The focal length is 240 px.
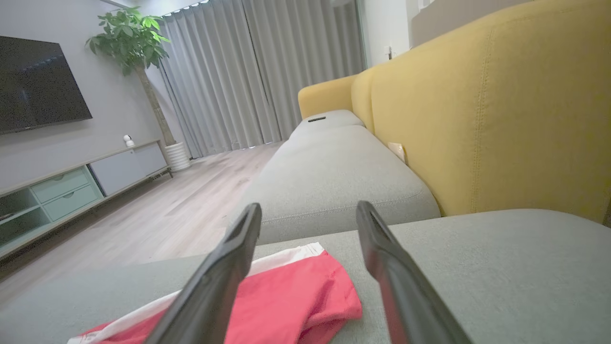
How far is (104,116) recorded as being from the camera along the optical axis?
2.576 meters

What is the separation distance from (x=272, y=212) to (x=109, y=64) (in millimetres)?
3446

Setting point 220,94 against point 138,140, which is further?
point 220,94

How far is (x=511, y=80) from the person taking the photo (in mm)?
378

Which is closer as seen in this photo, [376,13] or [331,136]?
[331,136]

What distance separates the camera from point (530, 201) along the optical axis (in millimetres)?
447

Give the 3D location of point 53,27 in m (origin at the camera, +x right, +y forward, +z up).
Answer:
(-2.449, 2.098, 1.591)

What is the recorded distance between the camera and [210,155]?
3.991 metres

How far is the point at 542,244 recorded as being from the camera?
11.21 inches

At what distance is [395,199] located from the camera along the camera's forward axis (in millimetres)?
558

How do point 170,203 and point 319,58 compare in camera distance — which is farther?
point 319,58

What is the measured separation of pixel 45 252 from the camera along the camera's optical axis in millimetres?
1636

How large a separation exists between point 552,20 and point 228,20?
387.5 cm

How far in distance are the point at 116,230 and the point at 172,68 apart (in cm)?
289.1

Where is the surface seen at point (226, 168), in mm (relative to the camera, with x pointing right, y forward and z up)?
(-933, 2778, 265)

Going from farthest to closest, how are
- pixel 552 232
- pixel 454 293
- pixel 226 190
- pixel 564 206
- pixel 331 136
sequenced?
pixel 226 190 → pixel 331 136 → pixel 564 206 → pixel 552 232 → pixel 454 293

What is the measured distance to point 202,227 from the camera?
143.1 cm

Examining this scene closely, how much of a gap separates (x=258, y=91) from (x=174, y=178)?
1769 millimetres

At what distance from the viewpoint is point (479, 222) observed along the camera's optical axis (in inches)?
14.23

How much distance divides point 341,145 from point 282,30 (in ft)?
10.010

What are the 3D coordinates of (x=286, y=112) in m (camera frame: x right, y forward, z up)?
(-0.308, 3.655, 1.231)

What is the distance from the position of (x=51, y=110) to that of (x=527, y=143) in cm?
313.9

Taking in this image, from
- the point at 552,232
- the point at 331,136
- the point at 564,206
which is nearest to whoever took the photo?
the point at 552,232
